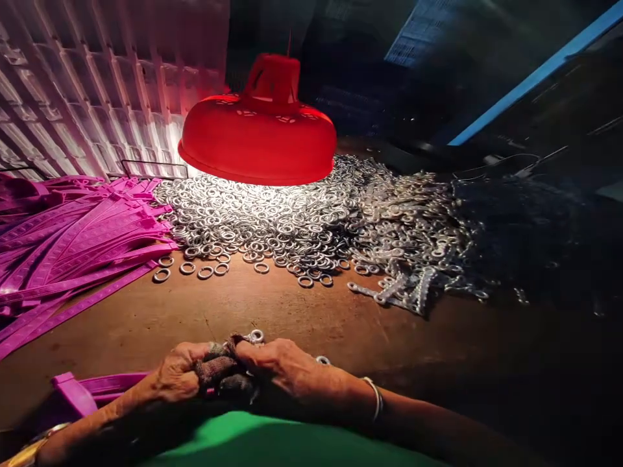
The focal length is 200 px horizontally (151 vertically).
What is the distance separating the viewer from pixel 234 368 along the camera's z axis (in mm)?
206

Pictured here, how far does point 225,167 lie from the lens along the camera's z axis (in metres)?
0.251

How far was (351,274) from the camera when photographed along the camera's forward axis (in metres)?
0.484

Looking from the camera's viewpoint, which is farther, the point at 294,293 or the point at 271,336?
the point at 294,293

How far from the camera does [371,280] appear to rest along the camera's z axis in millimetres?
492

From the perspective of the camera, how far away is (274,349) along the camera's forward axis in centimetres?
22.4

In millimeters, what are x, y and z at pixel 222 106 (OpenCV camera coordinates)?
(-118, -225, 244)

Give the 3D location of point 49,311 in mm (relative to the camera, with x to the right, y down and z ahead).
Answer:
(-389, 160, 206)

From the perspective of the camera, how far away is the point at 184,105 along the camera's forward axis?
0.321 m

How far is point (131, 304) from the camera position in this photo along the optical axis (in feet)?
0.866

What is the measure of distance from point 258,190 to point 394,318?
1.492 ft

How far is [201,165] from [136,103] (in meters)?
0.237

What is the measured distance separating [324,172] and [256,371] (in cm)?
36.5

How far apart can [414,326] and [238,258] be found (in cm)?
37.2

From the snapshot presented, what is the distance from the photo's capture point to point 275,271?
409mm

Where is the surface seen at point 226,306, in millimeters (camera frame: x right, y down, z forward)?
(-147, 169, 324)

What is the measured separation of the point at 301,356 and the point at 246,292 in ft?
0.551

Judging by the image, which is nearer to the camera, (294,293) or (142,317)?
(142,317)

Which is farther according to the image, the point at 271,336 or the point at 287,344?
the point at 271,336

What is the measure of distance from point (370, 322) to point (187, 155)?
490mm

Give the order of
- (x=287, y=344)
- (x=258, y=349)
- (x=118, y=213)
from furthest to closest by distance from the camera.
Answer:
(x=118, y=213)
(x=287, y=344)
(x=258, y=349)

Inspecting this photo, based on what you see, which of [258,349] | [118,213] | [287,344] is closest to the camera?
[258,349]

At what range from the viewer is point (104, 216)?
27.5cm
